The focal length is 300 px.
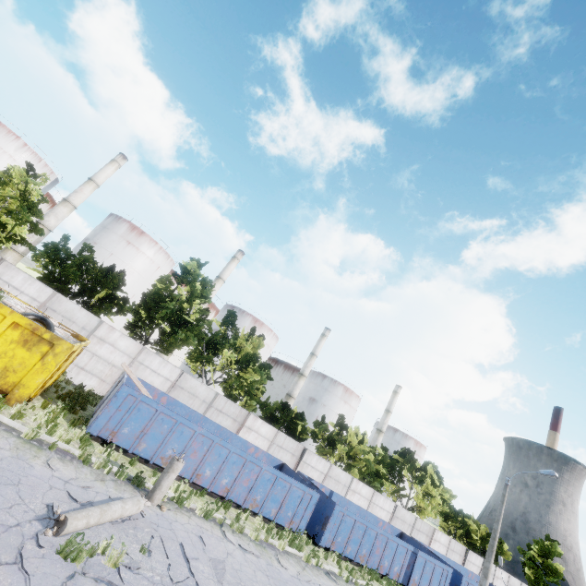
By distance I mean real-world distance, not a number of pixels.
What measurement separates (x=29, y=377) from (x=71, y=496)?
5261mm

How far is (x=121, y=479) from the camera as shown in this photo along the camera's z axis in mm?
10054

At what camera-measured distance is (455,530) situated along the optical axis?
111 feet

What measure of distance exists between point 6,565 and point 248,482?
10.6 meters

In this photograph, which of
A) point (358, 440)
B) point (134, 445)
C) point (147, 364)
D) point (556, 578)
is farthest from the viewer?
point (556, 578)

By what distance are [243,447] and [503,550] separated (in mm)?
41559

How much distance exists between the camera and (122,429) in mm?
12062

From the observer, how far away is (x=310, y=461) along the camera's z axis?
2343 cm

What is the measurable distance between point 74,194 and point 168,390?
40.0m

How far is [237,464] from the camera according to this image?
14.1 metres

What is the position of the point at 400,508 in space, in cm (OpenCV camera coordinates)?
(990, 1995, 2730)

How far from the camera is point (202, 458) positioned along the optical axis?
527 inches

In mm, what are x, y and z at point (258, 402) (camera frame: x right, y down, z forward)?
(-3455, 11117, 29723)

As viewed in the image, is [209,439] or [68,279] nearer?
[209,439]

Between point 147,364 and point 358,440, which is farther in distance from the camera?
point 358,440

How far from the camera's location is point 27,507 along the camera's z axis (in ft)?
21.4

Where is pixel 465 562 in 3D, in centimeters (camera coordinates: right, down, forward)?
(1793, 2807, 3065)

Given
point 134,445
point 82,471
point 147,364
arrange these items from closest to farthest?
point 82,471 < point 134,445 < point 147,364

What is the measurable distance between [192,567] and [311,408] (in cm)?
5569

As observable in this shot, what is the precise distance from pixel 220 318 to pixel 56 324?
41565 millimetres

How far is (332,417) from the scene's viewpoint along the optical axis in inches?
2357

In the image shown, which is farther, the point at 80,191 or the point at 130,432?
the point at 80,191

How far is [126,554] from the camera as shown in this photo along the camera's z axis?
6992mm
